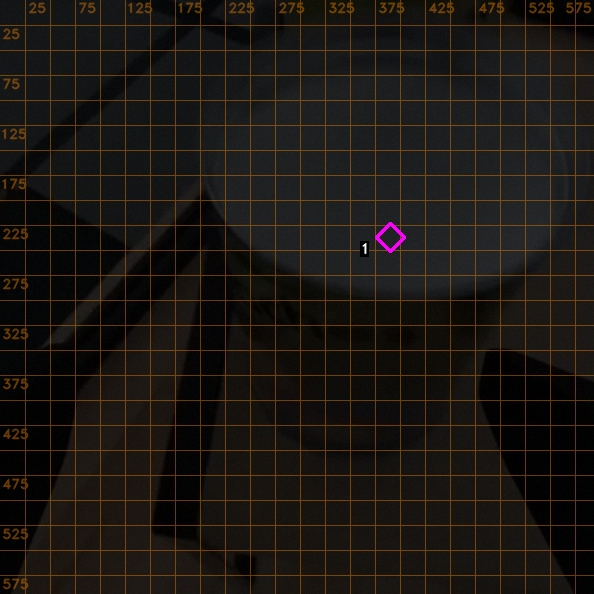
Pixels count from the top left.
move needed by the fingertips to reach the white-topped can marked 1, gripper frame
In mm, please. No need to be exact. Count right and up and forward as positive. 13, 31, -10
